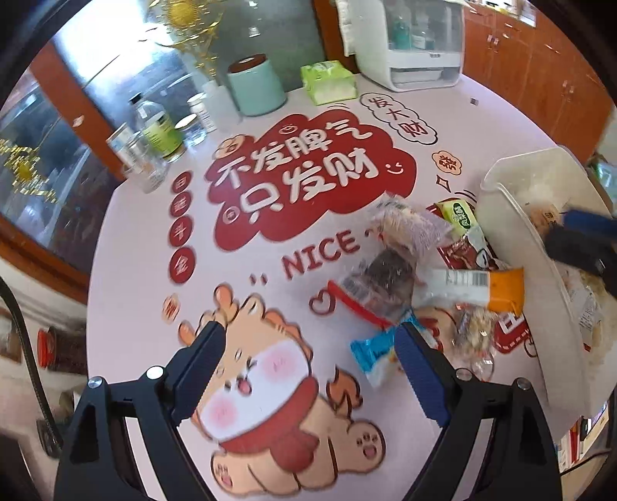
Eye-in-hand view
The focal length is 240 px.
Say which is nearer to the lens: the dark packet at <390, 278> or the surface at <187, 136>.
dark packet at <390, 278>
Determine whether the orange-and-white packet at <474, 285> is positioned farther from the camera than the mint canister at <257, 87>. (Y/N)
N
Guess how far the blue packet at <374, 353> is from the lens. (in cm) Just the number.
19.9
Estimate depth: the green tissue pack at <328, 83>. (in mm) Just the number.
387
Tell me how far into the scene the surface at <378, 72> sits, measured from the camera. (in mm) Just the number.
384
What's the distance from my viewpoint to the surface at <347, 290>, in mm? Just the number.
253
